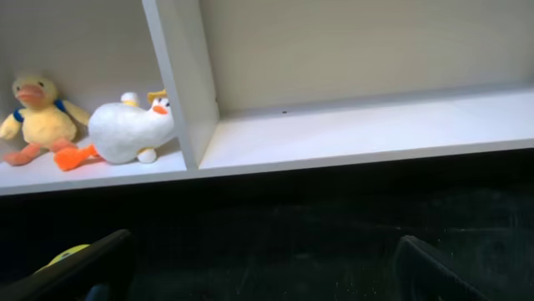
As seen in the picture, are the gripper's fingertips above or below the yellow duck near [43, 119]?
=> The gripper's fingertips appear below the yellow duck near [43, 119] in the picture.
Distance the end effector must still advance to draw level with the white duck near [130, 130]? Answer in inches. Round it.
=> The white duck near [130, 130] is 9 in ahead.
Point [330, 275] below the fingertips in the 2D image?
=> Yes.
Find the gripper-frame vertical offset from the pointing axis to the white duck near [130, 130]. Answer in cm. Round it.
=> In the gripper's own frame, the vertical correction needed to align with the white duck near [130, 130] is 6 cm down.
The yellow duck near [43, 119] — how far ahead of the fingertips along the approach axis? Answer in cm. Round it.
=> I'd say 29 cm.
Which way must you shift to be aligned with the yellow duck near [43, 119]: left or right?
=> Confirmed: left.
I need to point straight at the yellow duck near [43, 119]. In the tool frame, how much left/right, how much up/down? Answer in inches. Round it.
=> You'd move 13 in to the left and 3 in down.
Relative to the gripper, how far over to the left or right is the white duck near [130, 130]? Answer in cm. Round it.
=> From here, 17 cm to the left.
